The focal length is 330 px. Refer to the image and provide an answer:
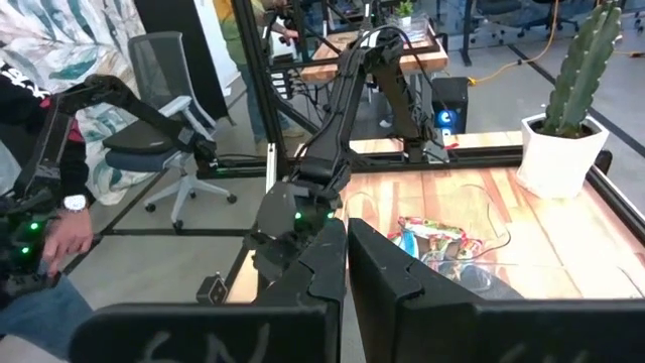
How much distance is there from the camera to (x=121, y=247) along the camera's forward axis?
2105 millimetres

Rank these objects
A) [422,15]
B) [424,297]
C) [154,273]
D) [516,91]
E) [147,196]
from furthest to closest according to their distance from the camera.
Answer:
[516,91] > [147,196] > [422,15] > [154,273] > [424,297]

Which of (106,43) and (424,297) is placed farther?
(106,43)

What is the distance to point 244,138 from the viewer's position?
10.323 feet

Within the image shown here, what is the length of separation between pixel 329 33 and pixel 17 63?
2095 millimetres

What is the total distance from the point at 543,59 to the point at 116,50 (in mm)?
4254

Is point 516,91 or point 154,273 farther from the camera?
point 516,91

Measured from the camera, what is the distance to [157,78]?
2127 mm

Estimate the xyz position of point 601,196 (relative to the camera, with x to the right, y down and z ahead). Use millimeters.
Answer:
(581, 38, 671)

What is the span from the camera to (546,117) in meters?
0.66

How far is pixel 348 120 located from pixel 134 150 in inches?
70.99

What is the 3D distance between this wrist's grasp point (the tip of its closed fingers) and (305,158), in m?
0.43

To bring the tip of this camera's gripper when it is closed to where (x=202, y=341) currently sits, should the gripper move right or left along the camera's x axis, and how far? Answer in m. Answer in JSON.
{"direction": "left", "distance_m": 0.023}

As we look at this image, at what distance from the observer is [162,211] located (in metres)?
2.38

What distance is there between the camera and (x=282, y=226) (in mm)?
465

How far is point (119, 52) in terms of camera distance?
2.60m

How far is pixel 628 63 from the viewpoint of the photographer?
10.602 feet

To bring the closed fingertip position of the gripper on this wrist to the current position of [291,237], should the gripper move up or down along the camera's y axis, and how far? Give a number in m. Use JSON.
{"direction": "down", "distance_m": 0.068}

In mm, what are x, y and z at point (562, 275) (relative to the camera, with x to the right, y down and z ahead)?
(402, 162, 538)

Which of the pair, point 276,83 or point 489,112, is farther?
point 489,112

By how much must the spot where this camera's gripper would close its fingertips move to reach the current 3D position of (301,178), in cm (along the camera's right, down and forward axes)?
(-4.0, -1.7, 41.5)

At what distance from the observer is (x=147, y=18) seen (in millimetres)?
2864

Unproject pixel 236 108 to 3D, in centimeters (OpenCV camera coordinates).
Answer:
(-99.3, -82.0, 387.3)

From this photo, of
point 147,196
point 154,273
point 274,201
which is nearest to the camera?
point 274,201

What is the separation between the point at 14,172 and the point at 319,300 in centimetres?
255.9

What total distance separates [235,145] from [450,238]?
8.762ft

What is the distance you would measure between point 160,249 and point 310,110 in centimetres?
127.8
